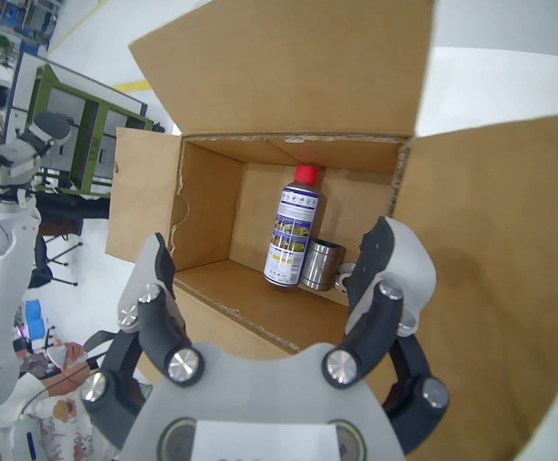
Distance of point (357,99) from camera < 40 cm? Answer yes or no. yes
